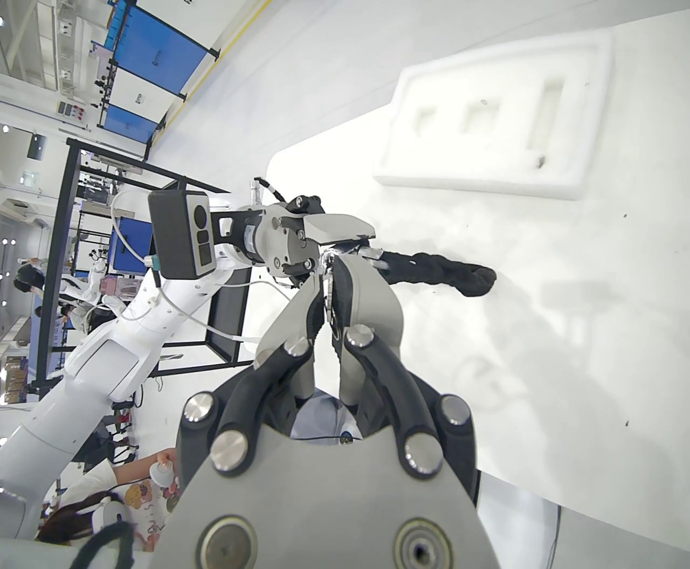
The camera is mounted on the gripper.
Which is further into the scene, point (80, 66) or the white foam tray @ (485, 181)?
point (80, 66)
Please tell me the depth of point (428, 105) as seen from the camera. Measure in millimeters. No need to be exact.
420
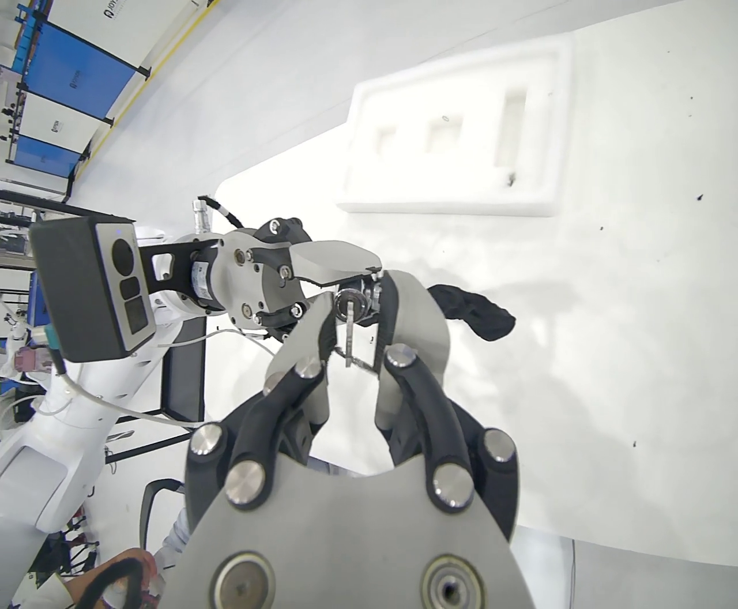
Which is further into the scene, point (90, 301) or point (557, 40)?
point (557, 40)
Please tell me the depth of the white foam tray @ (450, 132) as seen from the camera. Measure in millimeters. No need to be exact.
366
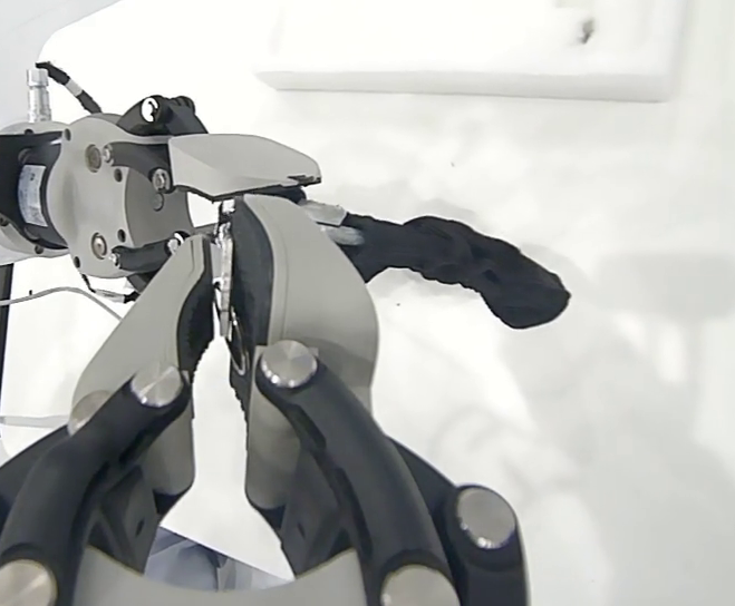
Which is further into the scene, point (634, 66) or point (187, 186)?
point (634, 66)
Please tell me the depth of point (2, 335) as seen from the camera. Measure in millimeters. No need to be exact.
915
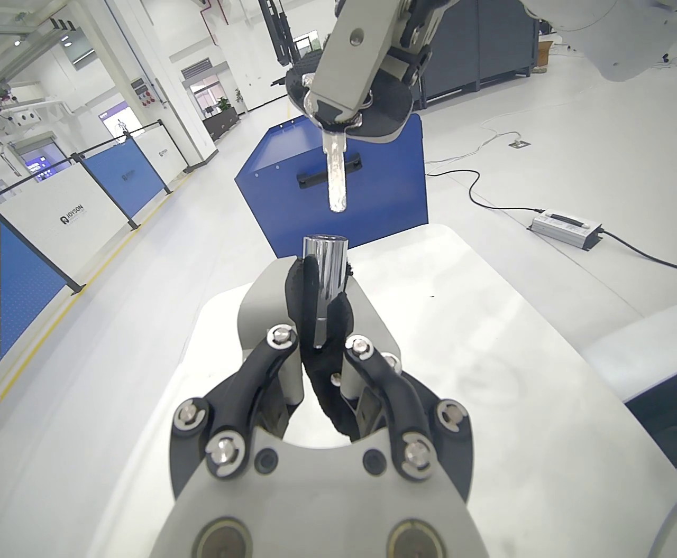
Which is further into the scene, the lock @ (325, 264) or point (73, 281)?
point (73, 281)
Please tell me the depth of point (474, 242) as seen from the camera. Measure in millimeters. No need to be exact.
1361
